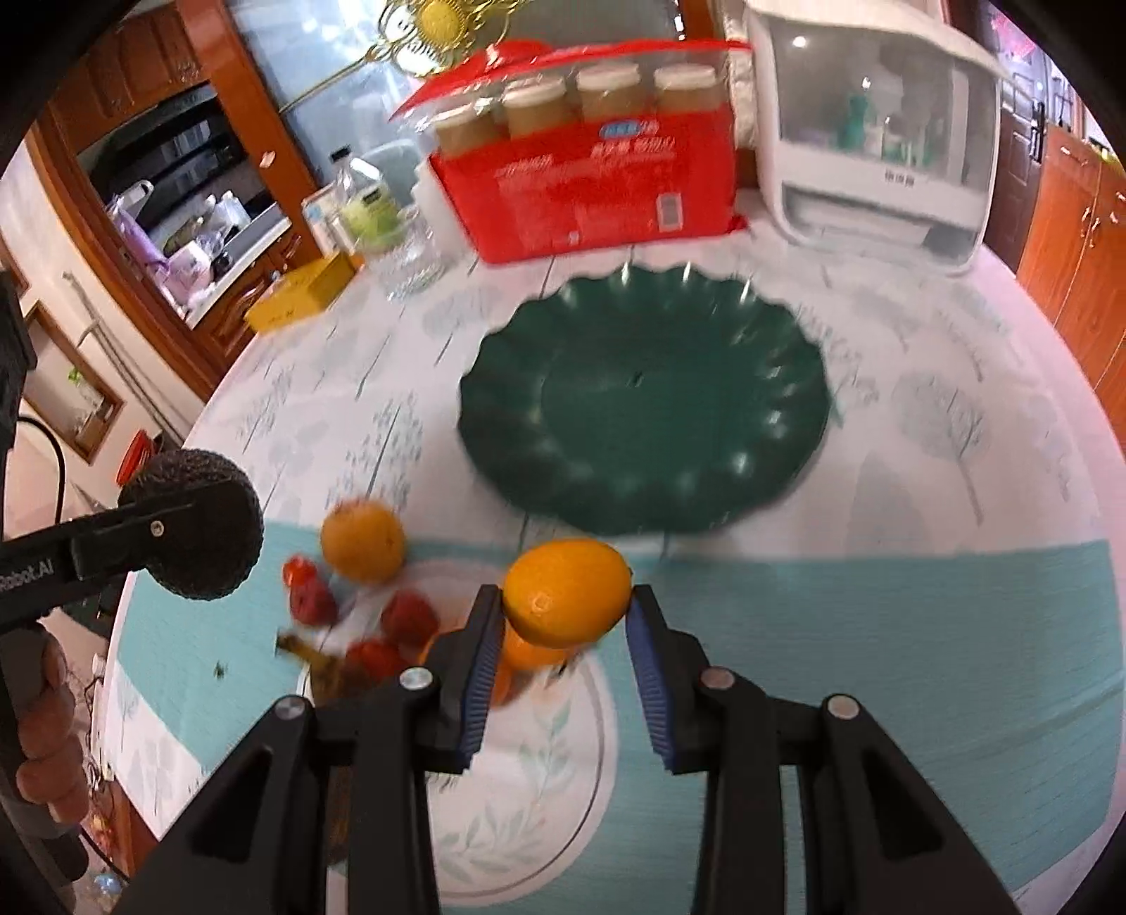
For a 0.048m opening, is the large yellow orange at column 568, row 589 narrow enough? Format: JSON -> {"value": true}
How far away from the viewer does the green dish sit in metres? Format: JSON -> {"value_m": 0.272}
